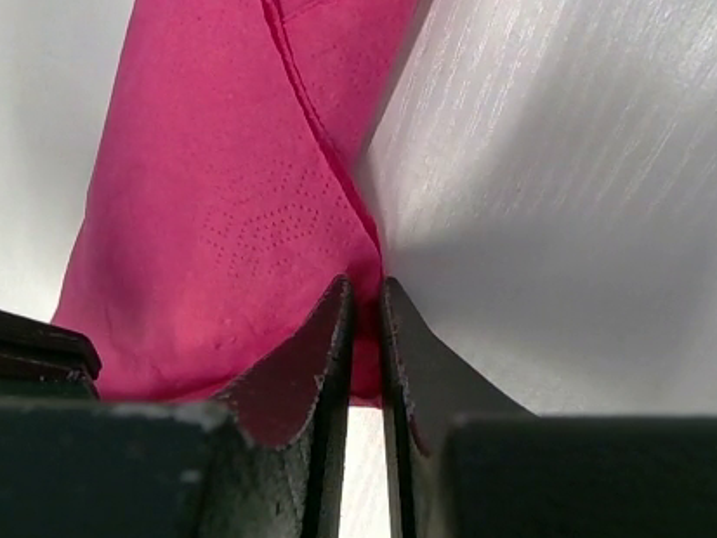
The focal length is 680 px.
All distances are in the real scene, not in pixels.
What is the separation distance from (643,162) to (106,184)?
127mm

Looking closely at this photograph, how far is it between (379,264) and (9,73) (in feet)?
0.46

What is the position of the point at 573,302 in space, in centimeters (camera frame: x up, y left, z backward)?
(-0.6, -4.1, -13.0)

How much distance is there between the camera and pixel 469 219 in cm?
13.7

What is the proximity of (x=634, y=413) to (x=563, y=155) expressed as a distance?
52 millimetres

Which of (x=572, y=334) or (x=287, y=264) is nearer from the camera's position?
(x=572, y=334)

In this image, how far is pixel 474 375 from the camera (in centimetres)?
9.4

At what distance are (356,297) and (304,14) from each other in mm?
60

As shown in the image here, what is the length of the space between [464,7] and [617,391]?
0.08 m

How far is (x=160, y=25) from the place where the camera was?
144 mm

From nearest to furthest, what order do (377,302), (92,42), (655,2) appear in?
(655,2), (377,302), (92,42)

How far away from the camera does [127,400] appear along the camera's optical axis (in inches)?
7.42

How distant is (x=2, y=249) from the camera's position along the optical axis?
240 millimetres

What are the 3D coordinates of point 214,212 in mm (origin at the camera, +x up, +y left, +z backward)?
(13, 33, -154)

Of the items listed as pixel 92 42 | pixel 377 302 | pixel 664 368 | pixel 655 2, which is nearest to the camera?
pixel 655 2

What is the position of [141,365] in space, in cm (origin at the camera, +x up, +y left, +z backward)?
(-2.5, 5.7, -18.4)

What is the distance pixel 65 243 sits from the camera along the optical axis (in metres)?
0.22

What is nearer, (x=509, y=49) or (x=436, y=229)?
(x=509, y=49)

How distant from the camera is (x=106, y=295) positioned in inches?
7.23

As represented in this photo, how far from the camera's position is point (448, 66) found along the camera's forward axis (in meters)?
0.13

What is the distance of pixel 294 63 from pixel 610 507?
116 millimetres

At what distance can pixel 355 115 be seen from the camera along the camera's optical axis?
13.7 cm

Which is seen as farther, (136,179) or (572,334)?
(136,179)
